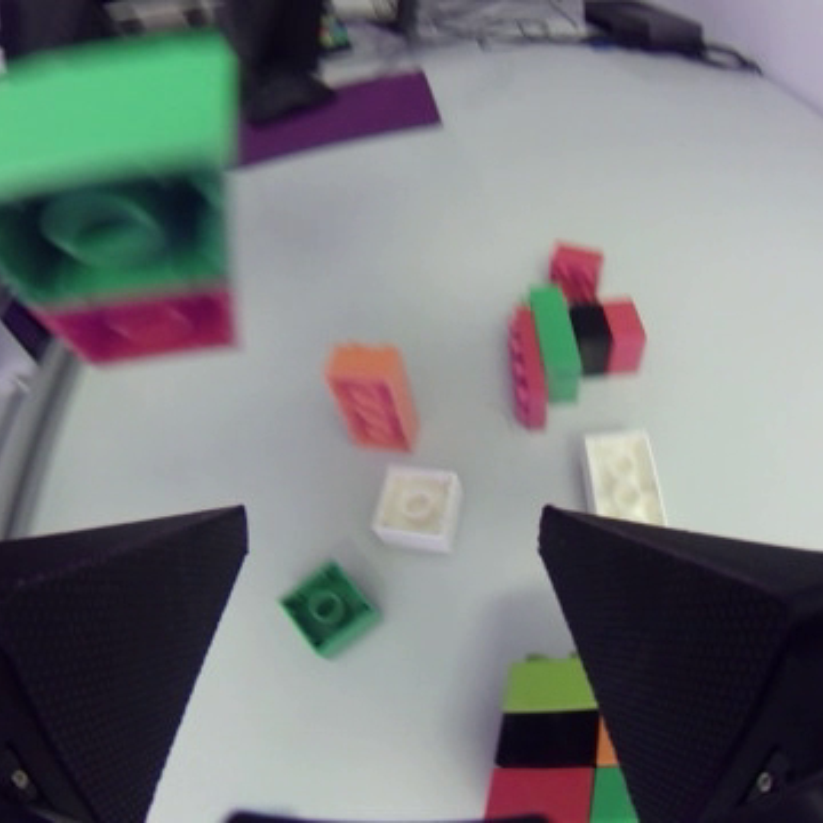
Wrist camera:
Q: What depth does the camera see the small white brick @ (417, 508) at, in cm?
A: 23.0
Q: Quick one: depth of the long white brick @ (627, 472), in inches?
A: 8.6
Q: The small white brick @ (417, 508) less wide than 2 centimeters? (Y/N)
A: N
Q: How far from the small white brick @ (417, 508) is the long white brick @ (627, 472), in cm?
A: 9.8
